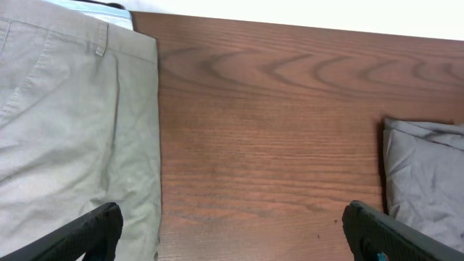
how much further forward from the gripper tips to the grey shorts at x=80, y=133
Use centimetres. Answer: 19.4
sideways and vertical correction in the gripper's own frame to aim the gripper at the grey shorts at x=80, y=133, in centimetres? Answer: left: 19.6 and down: 6.0
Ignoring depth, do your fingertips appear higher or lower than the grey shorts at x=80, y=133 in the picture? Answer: lower
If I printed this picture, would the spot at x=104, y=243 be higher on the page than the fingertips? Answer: no
